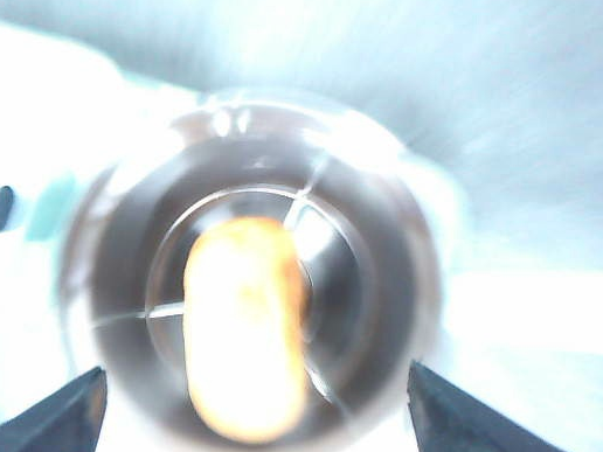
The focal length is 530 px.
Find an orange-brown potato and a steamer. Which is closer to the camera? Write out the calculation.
Orange-brown potato: pixel (242, 326), depth ≈ 21.5 cm
Steamer: pixel (106, 293), depth ≈ 23.7 cm
Depths: 21.5 < 23.7
Closer to the camera: orange-brown potato
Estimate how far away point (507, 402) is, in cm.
34.3
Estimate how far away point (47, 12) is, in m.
0.388
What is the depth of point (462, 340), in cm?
34.8
